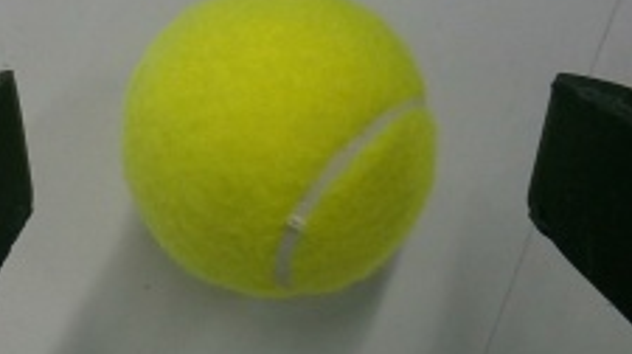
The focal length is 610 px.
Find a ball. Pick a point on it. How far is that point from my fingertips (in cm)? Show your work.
Where the fingertips would meet: at (268, 131), depth: about 10.8 cm
Ball: at (279, 139), depth: about 10.1 cm
Ahead = object depth - fingertip depth = 10.1 - 10.8 = -0.7 cm
Right of the fingertips: about 0.2 cm
Down from the fingertips: about 0.2 cm
Distance = sqrt(ahead^2 + right^2 + down^2) = sqrt((-0.7)^2 + 0.2^2 + 0.2^2) = 0.8 cm
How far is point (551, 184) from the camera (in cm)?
9.4
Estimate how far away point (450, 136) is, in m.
0.18
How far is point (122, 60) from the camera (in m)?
0.17
